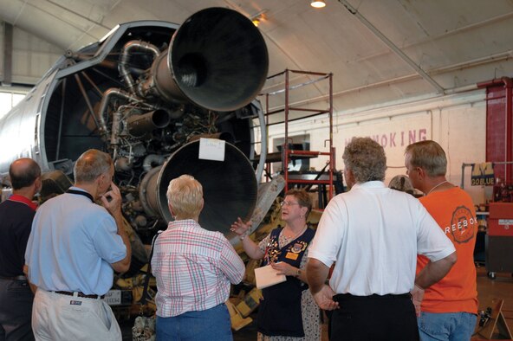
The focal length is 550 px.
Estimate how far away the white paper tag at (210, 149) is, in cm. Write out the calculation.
Opposite edges: (198, 149), (225, 149)
Real size ≈ 22.2 cm
Size in the image = 225 − 198 = 27 px
Depth = focal length × real size / size in the image = 550 × 22.2 / 27 = 452.2 cm
